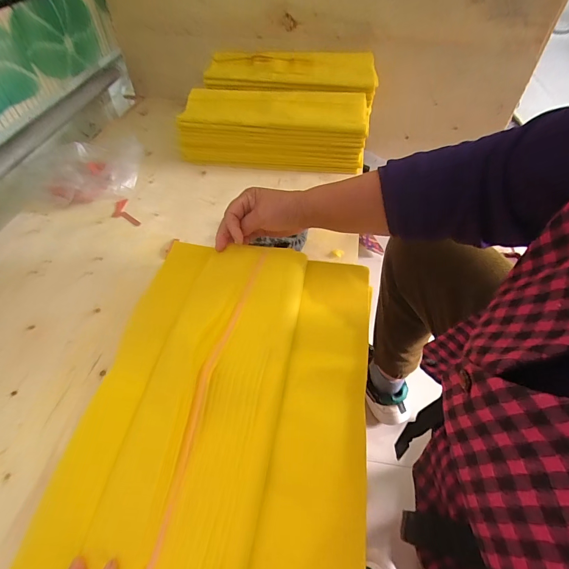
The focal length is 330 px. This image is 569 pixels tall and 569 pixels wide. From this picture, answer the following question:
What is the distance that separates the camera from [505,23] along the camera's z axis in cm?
74.3

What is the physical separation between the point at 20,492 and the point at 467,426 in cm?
44.0

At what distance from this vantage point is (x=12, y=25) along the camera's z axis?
0.59 metres

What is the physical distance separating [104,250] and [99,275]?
0.179 ft

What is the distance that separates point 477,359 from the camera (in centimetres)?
25.0

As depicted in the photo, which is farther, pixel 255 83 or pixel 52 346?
pixel 255 83

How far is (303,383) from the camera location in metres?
0.34

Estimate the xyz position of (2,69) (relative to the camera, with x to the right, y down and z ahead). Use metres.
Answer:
(-0.488, -0.372, 0.576)

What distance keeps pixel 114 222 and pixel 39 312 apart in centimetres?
20.3

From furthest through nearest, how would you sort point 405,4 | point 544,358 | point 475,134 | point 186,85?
1. point 186,85
2. point 475,134
3. point 405,4
4. point 544,358

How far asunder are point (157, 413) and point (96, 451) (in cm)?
6.4

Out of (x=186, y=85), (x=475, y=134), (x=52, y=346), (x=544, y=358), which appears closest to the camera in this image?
(x=544, y=358)

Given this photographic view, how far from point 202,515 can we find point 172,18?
1.06 metres

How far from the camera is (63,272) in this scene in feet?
1.76

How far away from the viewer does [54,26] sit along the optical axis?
67.3 centimetres

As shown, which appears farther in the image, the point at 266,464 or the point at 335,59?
the point at 335,59

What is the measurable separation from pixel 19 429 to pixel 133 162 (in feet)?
1.55

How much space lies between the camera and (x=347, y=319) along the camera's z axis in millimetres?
388

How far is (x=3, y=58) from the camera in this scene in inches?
22.81

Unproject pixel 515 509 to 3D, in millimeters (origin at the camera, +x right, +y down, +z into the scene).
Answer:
(137, 134, 198)

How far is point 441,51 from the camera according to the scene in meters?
0.77

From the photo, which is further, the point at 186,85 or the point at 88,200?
the point at 186,85

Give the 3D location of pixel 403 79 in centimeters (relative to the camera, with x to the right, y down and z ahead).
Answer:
(29.3, -50.7, 82.1)
